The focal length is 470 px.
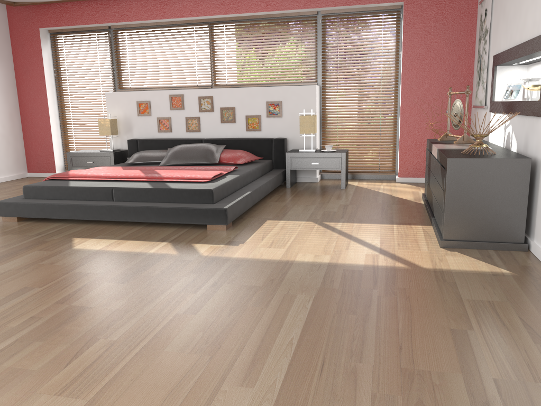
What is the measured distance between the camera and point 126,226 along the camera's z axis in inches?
156

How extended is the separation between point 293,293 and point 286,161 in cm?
323

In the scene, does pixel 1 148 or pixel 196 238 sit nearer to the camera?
pixel 196 238

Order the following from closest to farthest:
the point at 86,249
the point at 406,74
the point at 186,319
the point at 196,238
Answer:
the point at 186,319, the point at 86,249, the point at 196,238, the point at 406,74

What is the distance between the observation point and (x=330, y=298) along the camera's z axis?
238 centimetres

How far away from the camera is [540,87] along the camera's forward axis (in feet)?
9.67

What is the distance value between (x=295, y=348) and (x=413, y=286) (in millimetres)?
921

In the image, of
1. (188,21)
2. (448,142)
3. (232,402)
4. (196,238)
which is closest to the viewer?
(232,402)

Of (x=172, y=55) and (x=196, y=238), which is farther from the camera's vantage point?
(x=172, y=55)

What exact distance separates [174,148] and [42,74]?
8.77ft

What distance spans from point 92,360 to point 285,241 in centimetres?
179

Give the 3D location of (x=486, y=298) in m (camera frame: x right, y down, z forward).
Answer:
(1.08, 0.48, 2.34)

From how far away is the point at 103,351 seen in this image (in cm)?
192

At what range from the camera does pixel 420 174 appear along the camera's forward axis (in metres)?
5.74

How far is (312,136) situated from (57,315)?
4.14 m

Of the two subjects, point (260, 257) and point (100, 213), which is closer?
point (260, 257)

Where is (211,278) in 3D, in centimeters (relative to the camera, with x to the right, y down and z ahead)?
(-34, 44, 270)

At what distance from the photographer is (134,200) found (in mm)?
4028

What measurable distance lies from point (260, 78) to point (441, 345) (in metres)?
4.83

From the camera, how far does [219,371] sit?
1.76 m

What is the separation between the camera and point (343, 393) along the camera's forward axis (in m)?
1.60

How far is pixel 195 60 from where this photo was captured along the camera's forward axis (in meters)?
6.31

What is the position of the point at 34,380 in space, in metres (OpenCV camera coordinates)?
(-0.87, 0.65, 1.72)
